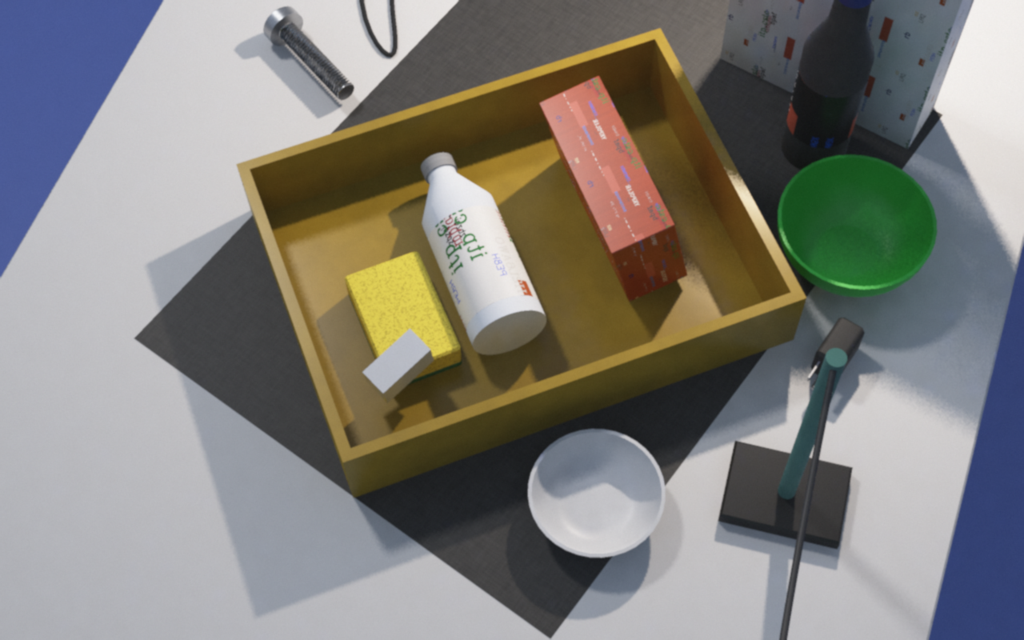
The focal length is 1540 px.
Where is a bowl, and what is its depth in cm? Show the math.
Location: (856, 225)
Endpoints: (778, 226), (936, 226)
Span in pixels = 936 - 778 = 158 px
Real span: about 13.4 cm
Depth = focal length * real span / span in pixels = 1540 * 13.4 / 158 = 130.6 cm
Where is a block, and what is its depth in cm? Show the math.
Location: (398, 366)
Endpoints: (374, 388), (423, 342)
Span in pixels = sqrt((423 - 374)^2 + (388 - 342)^2) = 67 px
Real span: about 5.5 cm
Depth = focal length * real span / span in pixels = 1540 * 5.5 / 67 = 126.4 cm
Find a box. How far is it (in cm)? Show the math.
Location: (614, 189)
Endpoints: (568, 89), (662, 286)
Span in pixels = sqrt((662 - 568)^2 + (286 - 89)^2) = 218 px
Real span: about 18.8 cm
Depth = focal length * real span / span in pixels = 1540 * 18.8 / 218 = 132.8 cm
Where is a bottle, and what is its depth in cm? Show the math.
Location: (478, 261)
Endpoints: (433, 154), (516, 347)
Span in pixels = sqrt((516 - 433)^2 + (347 - 154)^2) = 210 px
Real span: about 19.1 cm
Depth = focal length * real span / span in pixels = 1540 * 19.1 / 210 = 140.1 cm
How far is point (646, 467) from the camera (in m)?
1.256
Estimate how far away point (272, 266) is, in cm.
129.4
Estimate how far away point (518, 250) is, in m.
1.375
